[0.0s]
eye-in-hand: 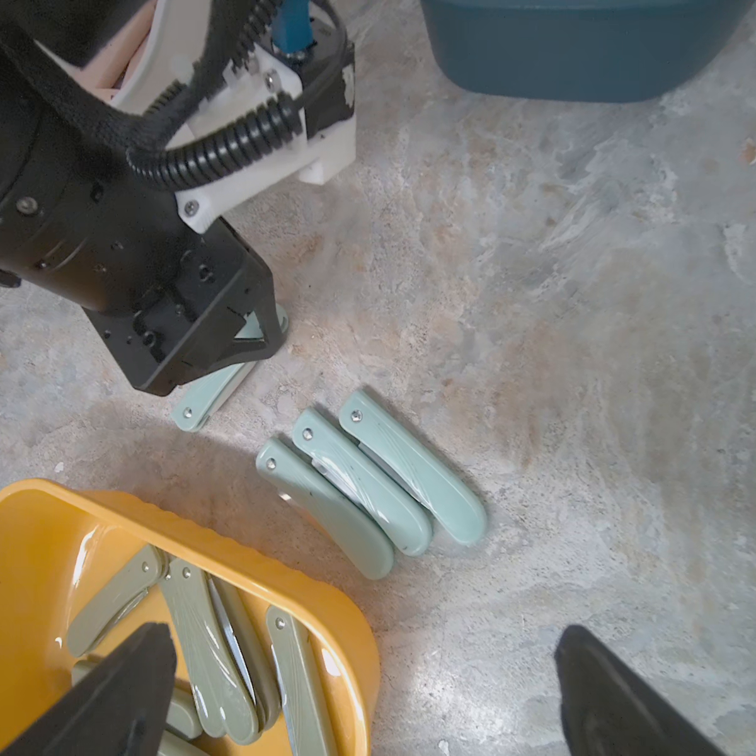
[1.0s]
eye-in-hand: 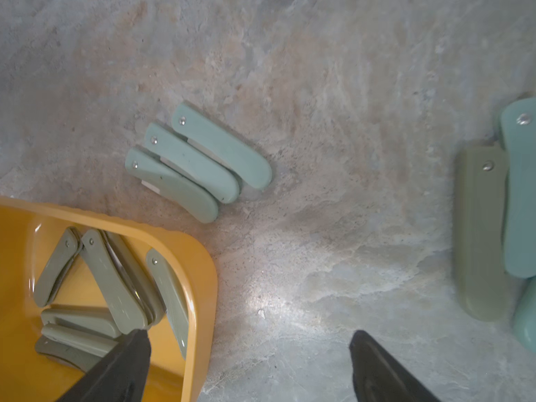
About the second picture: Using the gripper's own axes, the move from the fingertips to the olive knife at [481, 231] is 14.1 cm right, 1.2 cm up and 5.8 cm forward.
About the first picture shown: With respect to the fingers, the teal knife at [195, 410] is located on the left.
